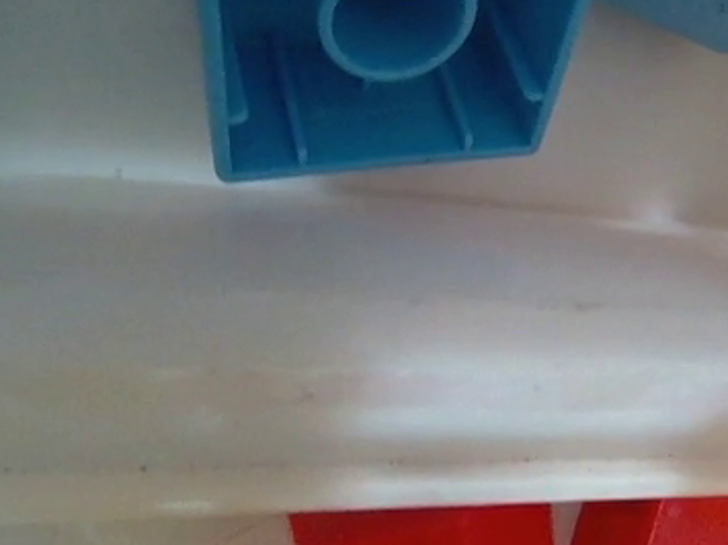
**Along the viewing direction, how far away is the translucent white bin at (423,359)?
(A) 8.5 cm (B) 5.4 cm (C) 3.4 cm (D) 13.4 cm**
(B) 5.4 cm

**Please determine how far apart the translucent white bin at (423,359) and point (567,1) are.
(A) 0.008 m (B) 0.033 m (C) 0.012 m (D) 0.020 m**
(B) 0.033 m

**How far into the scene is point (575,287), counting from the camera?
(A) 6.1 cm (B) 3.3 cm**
(A) 6.1 cm

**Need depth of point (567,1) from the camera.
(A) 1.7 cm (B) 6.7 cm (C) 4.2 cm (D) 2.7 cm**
(B) 6.7 cm

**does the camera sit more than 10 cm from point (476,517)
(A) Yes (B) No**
(B) No

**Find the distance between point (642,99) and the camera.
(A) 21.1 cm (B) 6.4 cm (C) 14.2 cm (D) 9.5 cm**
(D) 9.5 cm

